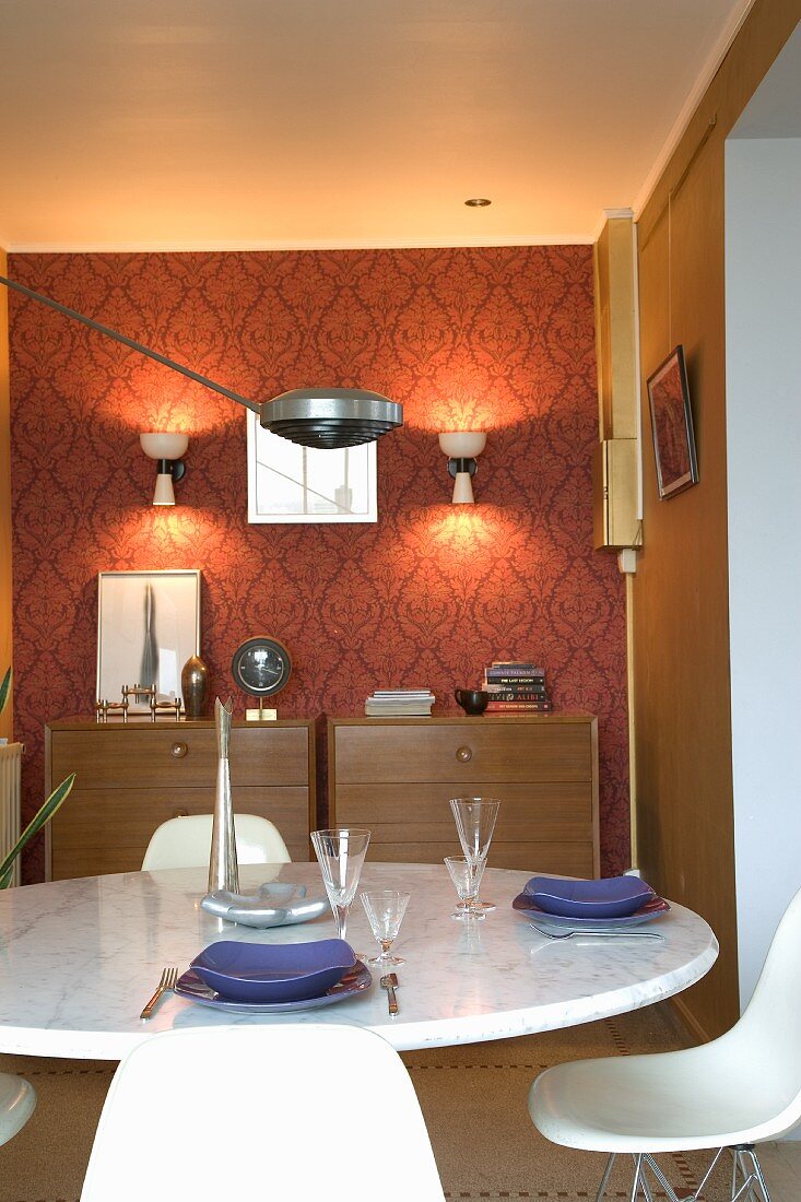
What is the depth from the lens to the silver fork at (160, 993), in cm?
169.8
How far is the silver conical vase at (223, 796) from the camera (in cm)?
223.8
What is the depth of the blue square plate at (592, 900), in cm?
212.3
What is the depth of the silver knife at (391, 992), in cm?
167.0
